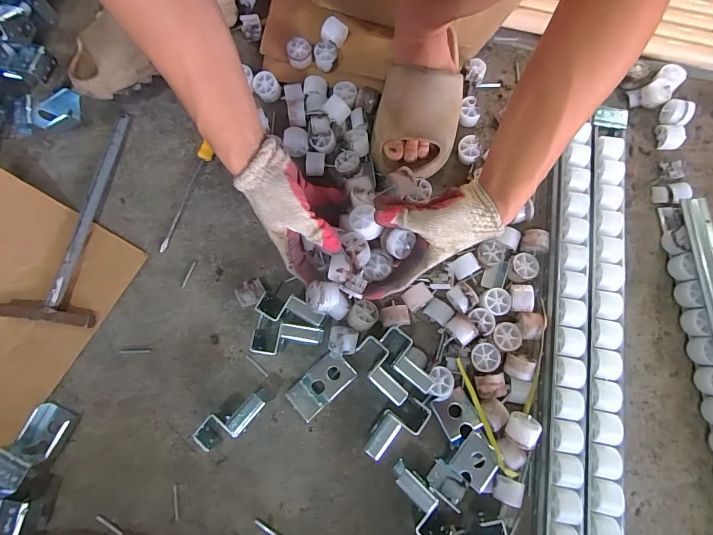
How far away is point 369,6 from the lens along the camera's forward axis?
571mm

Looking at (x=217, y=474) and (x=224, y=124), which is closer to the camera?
(x=224, y=124)

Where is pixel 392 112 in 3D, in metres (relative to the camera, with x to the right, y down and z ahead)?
(0.047, -0.203, 0.477)

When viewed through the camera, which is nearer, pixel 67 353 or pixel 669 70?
pixel 67 353

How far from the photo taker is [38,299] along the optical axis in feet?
1.575

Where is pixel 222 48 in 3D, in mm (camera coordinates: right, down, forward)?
(-123, -202, 340)

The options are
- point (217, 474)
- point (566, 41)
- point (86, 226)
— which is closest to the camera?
point (566, 41)

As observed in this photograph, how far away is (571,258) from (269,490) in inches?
18.39

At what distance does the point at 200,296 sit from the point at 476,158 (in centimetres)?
42.0

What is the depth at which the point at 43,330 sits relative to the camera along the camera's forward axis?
484mm

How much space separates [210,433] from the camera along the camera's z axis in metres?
0.453

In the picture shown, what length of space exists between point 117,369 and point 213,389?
0.124m

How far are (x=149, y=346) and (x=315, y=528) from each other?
300 mm

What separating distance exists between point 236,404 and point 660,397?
0.531m

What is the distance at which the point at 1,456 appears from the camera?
41.6cm

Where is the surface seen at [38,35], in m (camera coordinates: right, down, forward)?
(-0.477, -0.349, 0.561)

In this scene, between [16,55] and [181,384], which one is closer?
[181,384]

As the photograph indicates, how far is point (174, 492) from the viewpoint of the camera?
1.456 feet

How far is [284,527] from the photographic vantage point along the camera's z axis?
0.430 meters

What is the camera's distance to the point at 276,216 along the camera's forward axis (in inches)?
15.14

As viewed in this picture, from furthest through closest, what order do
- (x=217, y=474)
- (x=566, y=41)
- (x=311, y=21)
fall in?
(x=311, y=21), (x=217, y=474), (x=566, y=41)

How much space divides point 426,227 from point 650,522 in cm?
44.0

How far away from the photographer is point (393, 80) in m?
0.476
